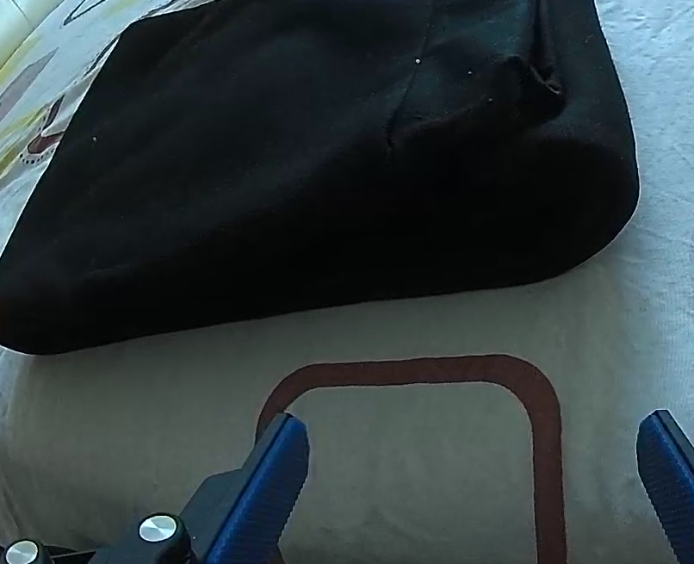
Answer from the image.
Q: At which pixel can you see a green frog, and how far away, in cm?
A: I don't see the green frog anywhere in the frame.
Q: i need the depth for the spot at pixel [366, 336]
Answer in cm. Reply in plain English.
A: From the lens, the spot at pixel [366, 336] is about 16.6 cm away.
Q: Is the distance from the camera to the spot at pixel [257, 121] smaller than the distance from the camera to the spot at pixel [72, 241]?
A: yes
